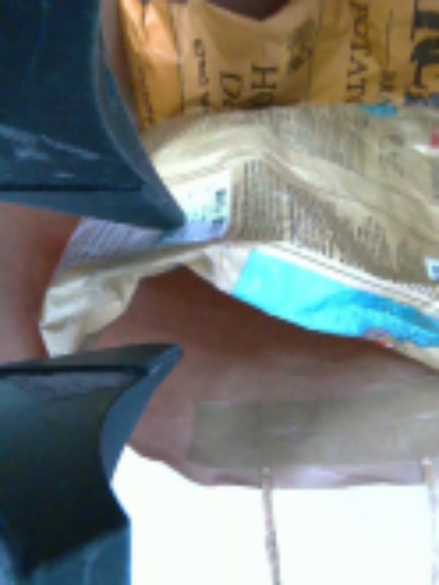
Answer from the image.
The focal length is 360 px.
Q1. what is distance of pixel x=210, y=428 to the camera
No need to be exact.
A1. approximately 19 cm

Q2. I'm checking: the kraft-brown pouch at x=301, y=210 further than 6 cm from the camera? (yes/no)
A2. yes

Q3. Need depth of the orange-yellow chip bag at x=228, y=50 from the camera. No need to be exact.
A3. approximately 22 cm

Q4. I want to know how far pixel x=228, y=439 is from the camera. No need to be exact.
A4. approximately 19 cm

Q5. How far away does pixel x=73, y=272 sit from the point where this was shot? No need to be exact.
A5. approximately 13 cm

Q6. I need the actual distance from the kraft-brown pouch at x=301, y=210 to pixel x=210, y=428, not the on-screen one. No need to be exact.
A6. approximately 12 cm

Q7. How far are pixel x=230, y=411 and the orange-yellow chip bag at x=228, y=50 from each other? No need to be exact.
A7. approximately 21 cm

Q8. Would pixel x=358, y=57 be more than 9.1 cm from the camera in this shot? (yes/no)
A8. yes

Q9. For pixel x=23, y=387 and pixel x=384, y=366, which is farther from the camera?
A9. pixel x=384, y=366

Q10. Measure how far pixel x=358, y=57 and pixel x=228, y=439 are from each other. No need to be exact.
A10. approximately 23 cm

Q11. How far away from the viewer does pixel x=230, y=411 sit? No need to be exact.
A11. approximately 20 cm

